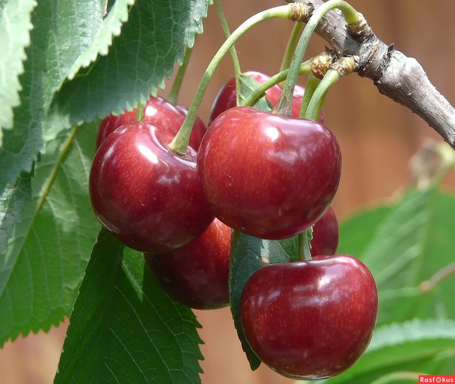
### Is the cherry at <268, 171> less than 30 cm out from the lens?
Yes

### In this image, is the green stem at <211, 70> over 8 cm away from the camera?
Yes

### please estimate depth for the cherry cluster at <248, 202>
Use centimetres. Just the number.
14

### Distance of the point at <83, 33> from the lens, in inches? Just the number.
6

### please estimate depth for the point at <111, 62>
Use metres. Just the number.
0.15

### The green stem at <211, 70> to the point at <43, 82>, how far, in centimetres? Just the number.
3

